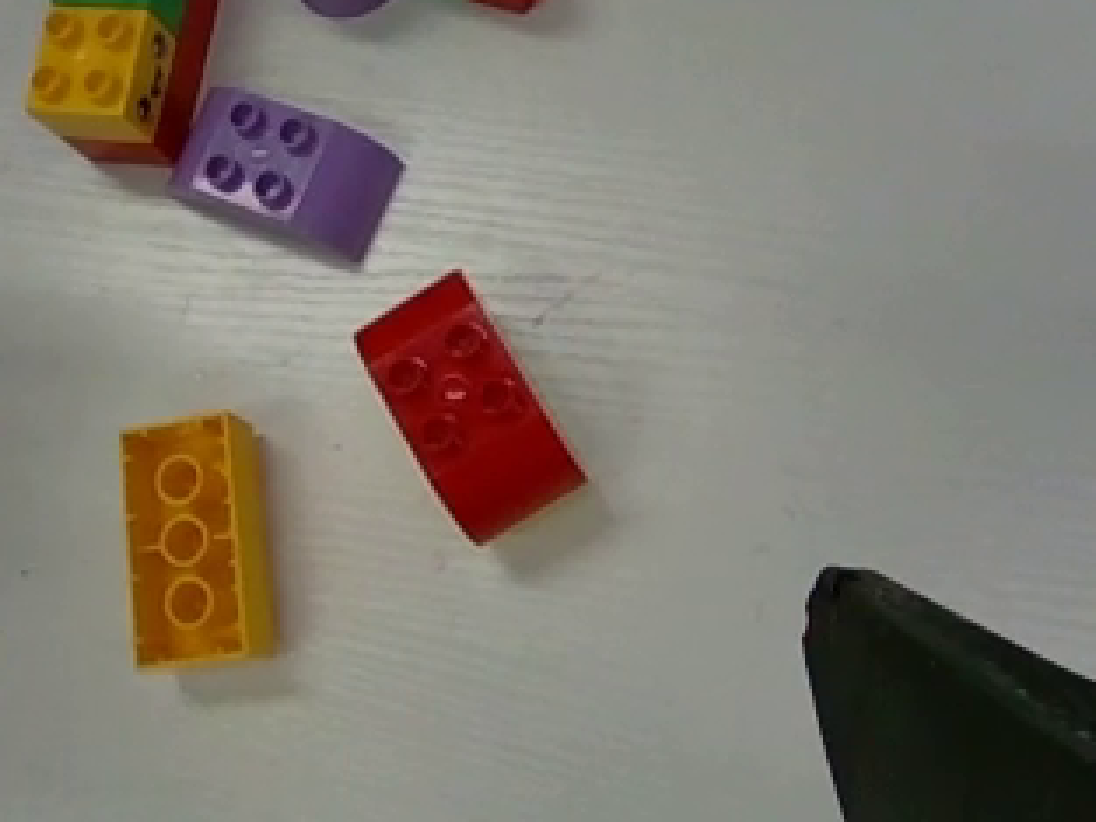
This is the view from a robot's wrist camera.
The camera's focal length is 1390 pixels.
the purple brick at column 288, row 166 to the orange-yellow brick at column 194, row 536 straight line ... 102 millimeters
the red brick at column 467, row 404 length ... 59 millimeters
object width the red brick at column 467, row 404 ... 31 millimeters
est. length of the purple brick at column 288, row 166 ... 59 millimeters
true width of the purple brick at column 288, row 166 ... 33 millimeters
